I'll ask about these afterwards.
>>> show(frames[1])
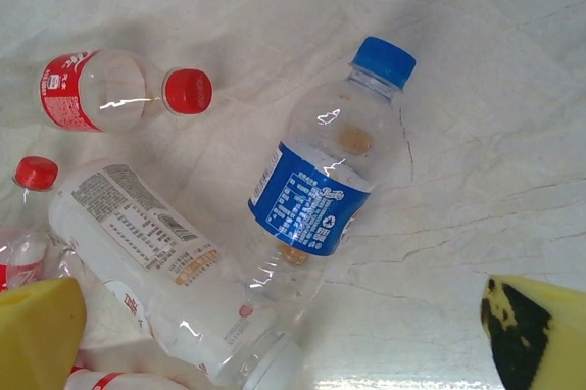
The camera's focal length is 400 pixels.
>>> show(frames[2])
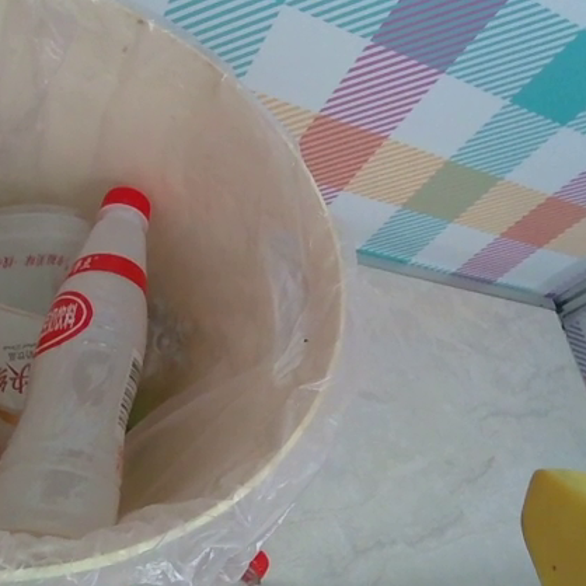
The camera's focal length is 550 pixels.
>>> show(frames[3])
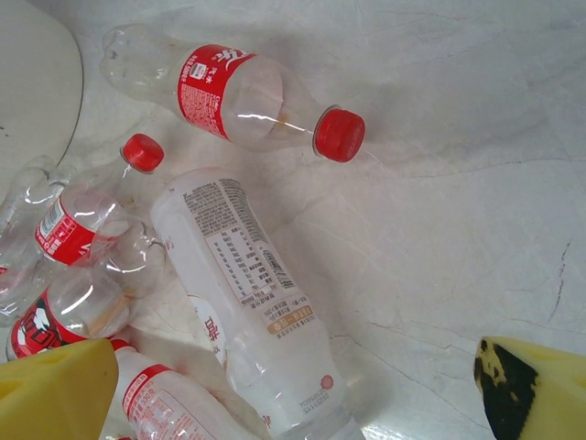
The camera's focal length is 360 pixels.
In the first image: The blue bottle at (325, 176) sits 200 millimetres from the camera.
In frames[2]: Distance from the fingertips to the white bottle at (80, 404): 177 millimetres.
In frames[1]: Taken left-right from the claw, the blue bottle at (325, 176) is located 23 millimetres right.
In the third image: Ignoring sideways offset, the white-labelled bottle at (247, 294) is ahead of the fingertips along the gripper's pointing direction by 100 millimetres.
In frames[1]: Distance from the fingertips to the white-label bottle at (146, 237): 181 millimetres.
